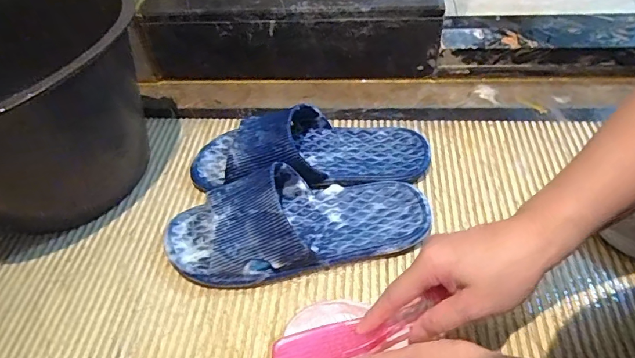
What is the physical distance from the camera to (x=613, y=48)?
596 millimetres

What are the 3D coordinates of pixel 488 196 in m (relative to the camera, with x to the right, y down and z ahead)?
(0.190, 0.020, 0.483)

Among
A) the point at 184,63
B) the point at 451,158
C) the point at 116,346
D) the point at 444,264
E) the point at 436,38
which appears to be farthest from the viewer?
the point at 184,63

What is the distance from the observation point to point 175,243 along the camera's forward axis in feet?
1.499

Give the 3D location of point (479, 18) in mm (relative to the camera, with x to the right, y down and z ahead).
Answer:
(261, -258, 700)

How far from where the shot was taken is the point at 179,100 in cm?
66.6

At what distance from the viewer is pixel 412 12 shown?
0.577 meters

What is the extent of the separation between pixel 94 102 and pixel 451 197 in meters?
0.459

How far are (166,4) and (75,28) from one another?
14.2cm

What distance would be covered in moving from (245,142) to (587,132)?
0.416m

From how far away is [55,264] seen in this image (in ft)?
1.530

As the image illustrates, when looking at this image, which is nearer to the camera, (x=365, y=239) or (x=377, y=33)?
(x=365, y=239)

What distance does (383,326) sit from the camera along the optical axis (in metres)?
0.337

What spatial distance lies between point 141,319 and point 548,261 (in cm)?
35.9

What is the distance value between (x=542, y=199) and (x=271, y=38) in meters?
0.442

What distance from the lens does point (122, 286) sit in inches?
17.48

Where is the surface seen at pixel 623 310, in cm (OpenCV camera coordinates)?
(28.0, 12.0, 39.8)

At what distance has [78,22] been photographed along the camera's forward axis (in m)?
0.515

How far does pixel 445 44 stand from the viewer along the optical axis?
2.030 ft

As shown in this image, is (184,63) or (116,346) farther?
(184,63)

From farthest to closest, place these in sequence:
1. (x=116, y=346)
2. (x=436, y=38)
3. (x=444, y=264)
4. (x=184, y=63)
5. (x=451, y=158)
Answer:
(x=184, y=63)
(x=436, y=38)
(x=451, y=158)
(x=116, y=346)
(x=444, y=264)

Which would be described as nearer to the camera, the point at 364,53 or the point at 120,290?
the point at 120,290

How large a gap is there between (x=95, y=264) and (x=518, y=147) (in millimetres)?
502
